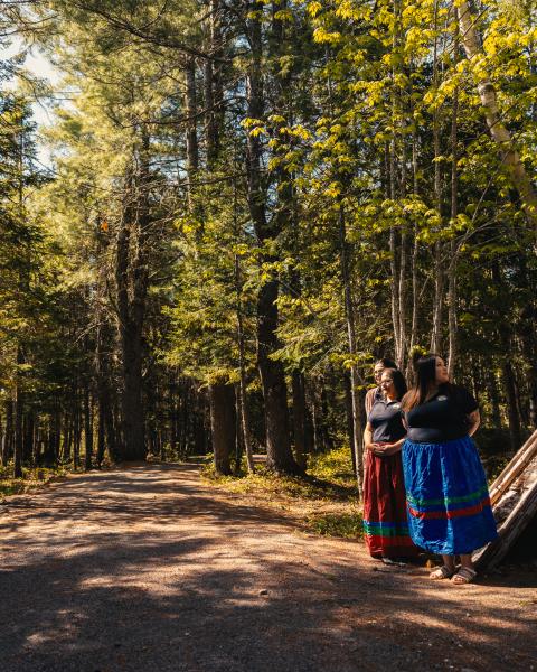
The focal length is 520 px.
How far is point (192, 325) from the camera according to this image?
1513 cm

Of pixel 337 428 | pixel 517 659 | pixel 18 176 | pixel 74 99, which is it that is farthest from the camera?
pixel 337 428

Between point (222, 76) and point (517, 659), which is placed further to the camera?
point (222, 76)

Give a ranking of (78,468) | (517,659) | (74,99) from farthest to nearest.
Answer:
(78,468)
(74,99)
(517,659)

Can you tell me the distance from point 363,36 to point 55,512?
8973 mm

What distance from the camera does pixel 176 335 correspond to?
16.0 m

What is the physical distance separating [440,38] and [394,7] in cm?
141

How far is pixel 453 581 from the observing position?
4723 millimetres

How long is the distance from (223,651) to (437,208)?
5.38 metres

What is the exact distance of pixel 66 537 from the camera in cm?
695

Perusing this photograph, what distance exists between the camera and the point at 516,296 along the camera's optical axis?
12023 mm

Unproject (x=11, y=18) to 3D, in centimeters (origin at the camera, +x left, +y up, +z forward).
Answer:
(579, 716, 1170)

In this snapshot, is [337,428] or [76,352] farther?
[337,428]

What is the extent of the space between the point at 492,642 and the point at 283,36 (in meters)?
12.1

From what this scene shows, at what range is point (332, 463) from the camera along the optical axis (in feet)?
69.6

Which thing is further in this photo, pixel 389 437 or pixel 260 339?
pixel 260 339

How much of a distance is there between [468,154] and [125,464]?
1669cm

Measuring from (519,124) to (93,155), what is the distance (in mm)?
12415

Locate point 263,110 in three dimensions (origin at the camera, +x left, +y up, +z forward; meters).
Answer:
(0.13, 5.92, 13.62)

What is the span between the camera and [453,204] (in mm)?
6328

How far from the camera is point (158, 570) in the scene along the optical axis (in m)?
5.02

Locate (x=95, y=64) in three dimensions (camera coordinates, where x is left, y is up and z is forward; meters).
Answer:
(4.45, 6.98, 13.34)

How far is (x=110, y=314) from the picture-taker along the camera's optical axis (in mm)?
19672
